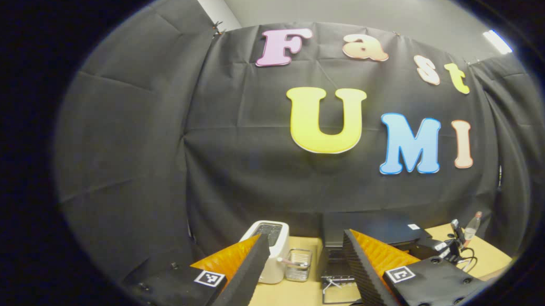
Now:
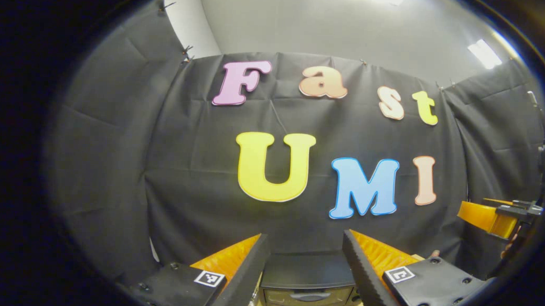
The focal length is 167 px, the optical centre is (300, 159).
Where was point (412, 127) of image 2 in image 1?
[448, 93]
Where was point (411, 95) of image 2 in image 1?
[443, 65]
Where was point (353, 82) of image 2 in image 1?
[391, 48]
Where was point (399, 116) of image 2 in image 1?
[436, 81]
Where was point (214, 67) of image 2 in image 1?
[251, 35]
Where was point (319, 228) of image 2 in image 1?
[371, 184]
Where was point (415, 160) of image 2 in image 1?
[453, 123]
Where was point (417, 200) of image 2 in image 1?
[457, 163]
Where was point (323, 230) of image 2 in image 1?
[374, 186]
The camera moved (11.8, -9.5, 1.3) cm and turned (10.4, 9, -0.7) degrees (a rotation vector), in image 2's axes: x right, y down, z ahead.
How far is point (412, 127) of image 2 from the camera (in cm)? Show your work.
Same point in image 1: (448, 93)
Lens distortion: too large to triangulate
Estimated depth ≈ 82.6 cm
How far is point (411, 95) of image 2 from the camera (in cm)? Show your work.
Same point in image 1: (443, 65)
Lens distortion: too large to triangulate
Estimated depth ≈ 86.7 cm
